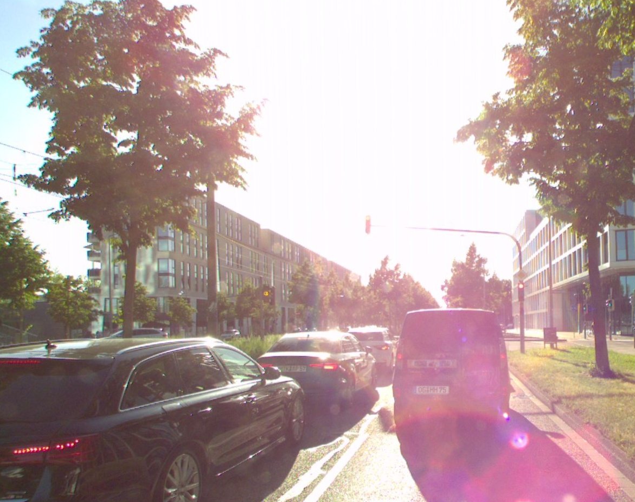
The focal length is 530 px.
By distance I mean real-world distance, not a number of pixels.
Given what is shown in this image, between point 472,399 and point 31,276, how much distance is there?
2443 centimetres

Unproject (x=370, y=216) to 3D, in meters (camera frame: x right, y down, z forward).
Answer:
(2.57, -1.51, 23.99)

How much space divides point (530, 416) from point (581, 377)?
453 centimetres

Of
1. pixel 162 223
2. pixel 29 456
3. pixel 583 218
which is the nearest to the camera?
pixel 29 456

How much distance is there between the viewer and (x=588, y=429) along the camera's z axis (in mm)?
6097

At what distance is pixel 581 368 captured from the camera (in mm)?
13540

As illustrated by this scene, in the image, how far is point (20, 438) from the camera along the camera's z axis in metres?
3.45

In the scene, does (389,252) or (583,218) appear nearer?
(583,218)

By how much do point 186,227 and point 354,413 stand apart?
981cm

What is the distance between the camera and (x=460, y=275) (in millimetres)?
64135

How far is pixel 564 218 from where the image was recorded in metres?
13.1

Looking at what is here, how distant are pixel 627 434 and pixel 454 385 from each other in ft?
8.03

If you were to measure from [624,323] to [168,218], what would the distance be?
152ft

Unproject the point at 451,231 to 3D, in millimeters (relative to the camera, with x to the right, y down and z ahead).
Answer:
(6144, -924, 23233)

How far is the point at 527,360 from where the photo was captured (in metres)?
16.9

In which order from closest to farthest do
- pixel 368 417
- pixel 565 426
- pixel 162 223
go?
pixel 565 426, pixel 368 417, pixel 162 223

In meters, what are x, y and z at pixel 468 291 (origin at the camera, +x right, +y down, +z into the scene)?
(19.03, 4.79, 63.40)

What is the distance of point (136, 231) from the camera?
15861 mm

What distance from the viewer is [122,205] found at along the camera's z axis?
1406cm

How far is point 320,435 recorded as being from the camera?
7.24 meters

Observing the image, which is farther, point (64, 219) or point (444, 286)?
point (444, 286)

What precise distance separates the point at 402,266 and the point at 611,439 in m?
64.1

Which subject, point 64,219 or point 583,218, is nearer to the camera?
point 583,218
